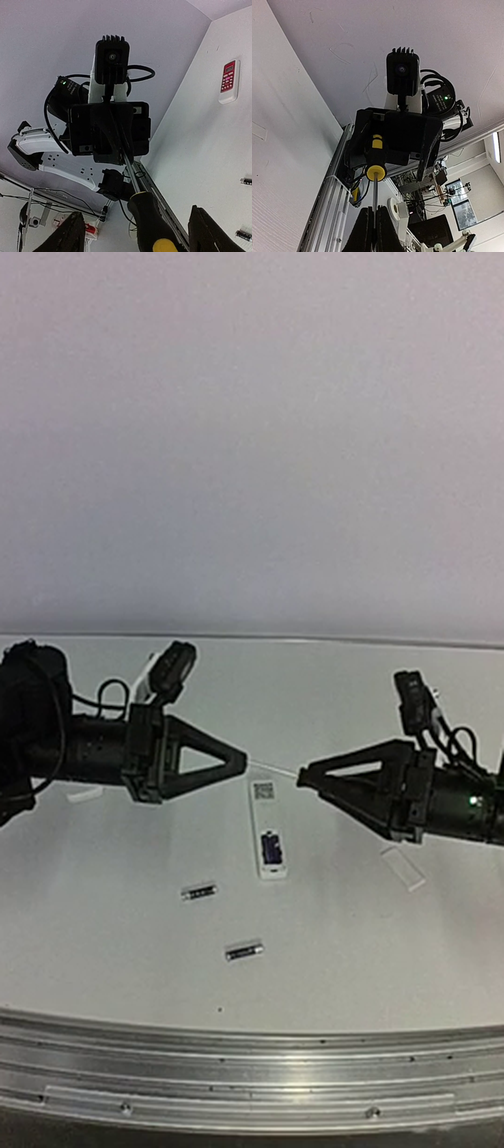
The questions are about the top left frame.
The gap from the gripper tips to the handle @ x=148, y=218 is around 2 centimeters.
